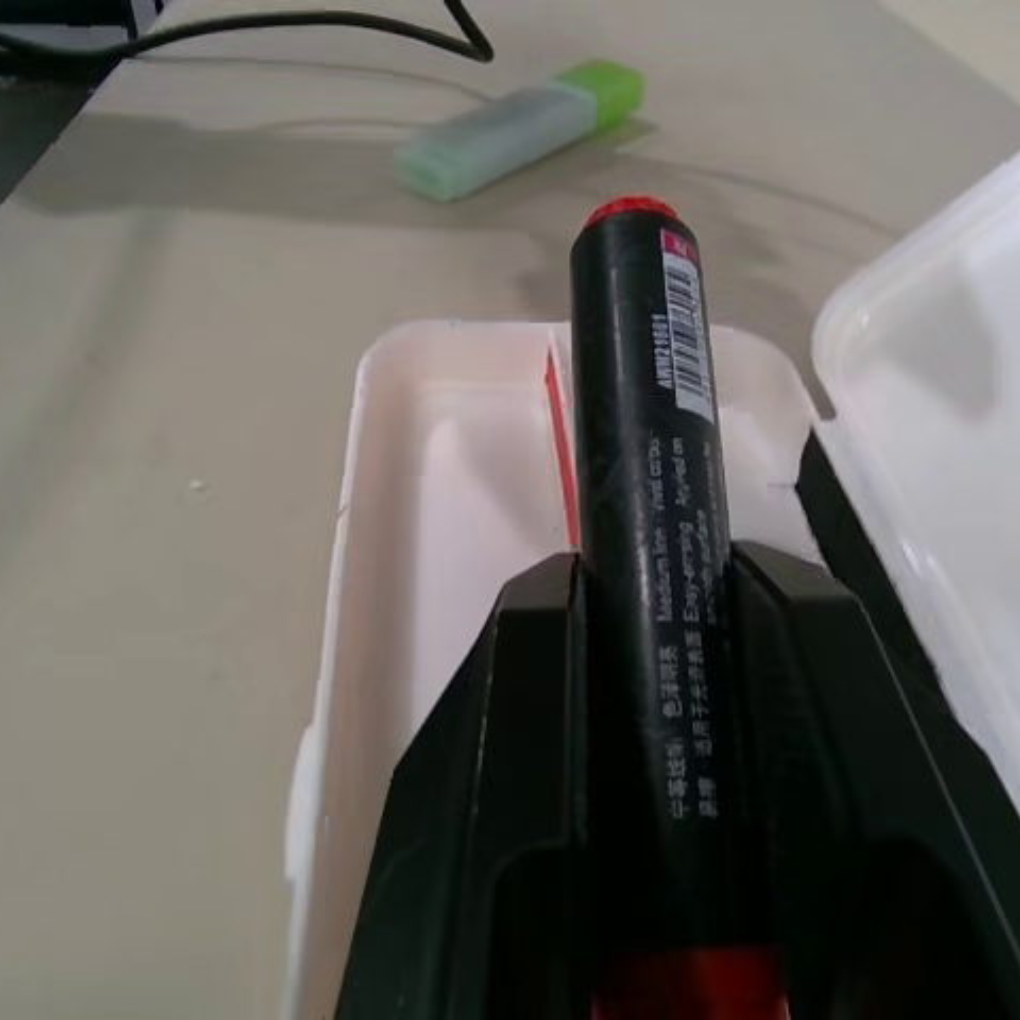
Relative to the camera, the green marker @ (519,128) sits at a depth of 25.9 cm.
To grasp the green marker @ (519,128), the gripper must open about 2.4 cm.
